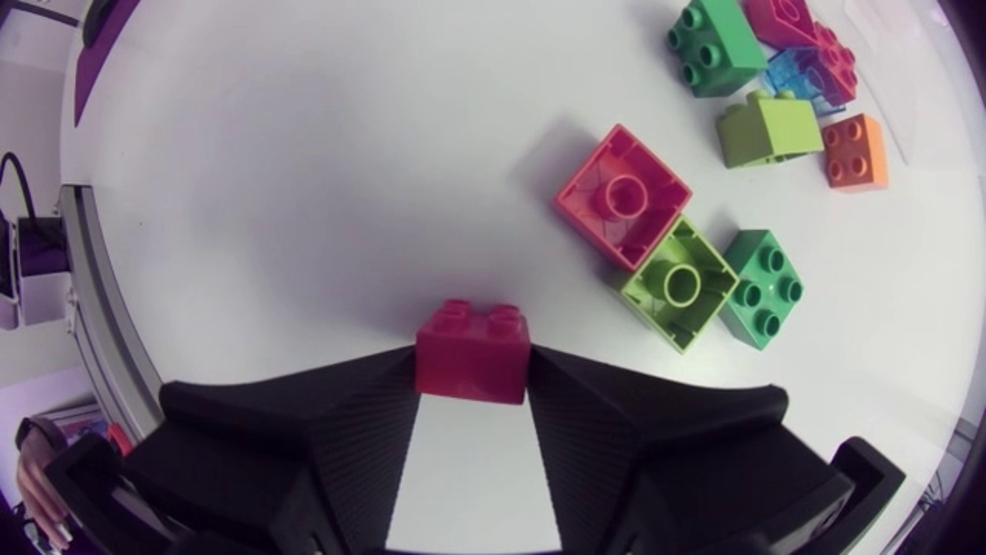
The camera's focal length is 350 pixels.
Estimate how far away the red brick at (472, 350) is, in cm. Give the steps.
Real size ≈ 4.0 cm
Edges: (415, 345), (528, 356)
Apparent size = √((528 − 415)² + (356 − 345)²) = 114 px
Depth = focal length × real size / apparent size = 350 × 4.0 / 114 = 12.3 cm
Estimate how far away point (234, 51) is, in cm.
13.1
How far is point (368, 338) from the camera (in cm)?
12.9
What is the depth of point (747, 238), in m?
0.10
